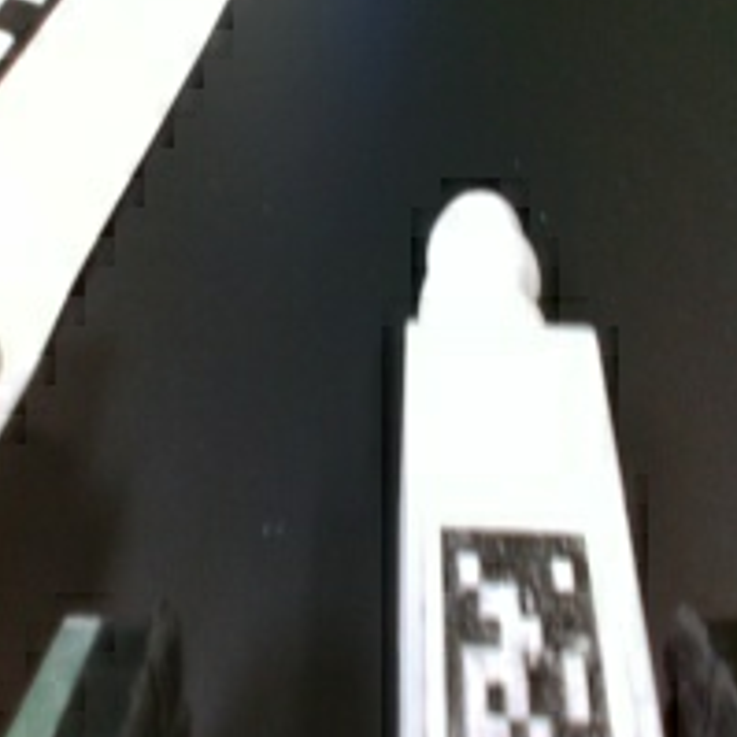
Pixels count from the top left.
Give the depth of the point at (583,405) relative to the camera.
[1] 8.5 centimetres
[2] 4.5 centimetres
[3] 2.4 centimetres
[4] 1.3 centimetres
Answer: [1]
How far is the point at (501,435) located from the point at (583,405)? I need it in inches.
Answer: 0.5 inches
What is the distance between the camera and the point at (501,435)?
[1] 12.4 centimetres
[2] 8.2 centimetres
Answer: [2]
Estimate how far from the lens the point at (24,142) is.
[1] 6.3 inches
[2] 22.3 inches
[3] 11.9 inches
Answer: [1]
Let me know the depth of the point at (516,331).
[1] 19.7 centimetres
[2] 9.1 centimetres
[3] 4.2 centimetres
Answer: [2]
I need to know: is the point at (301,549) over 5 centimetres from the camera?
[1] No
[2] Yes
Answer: [2]
